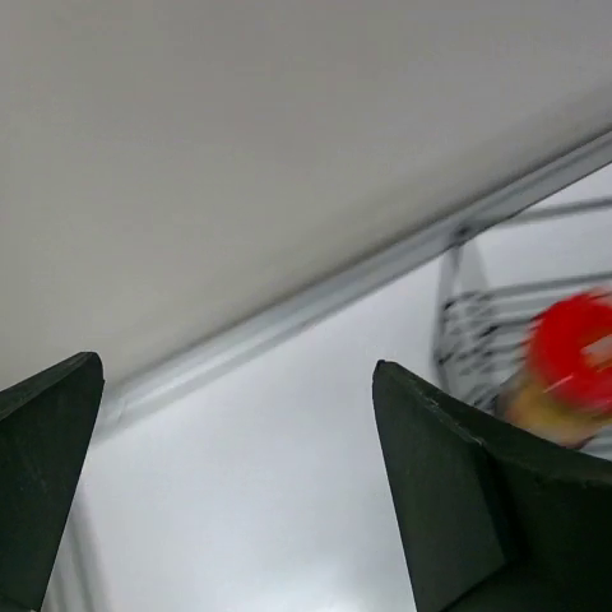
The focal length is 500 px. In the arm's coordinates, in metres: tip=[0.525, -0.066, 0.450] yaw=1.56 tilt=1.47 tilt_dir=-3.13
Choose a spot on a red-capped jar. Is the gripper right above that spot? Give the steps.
Red-capped jar: at (590, 369)
Going straight down, the gripper lands at: (362, 557)
Offset right in the picture ≈ 0.151 m
Offset up in the picture ≈ 0.052 m
Picture right, in the arm's axes = (cos(yaw), sin(yaw)) = (cos(1.56), sin(1.56)) = (0.011, 1.000)
Picture up, in the arm's axes = (-sin(yaw), cos(yaw)) = (-1.000, 0.011)
Move = offset right · picture right + offset up · picture up = 0.151 · (0.011, 1.000) + 0.052 · (-1.000, 0.011) = (-0.050, 0.152) m
New position = tip + move = (0.525, -0.066) + (-0.050, 0.152) = (0.475, 0.086) m
Distance to move = √((-0.050)² + 0.152²) = 0.160 m
Lined up (within 0.02 m)? 0.160 ≥ 0.02, so no
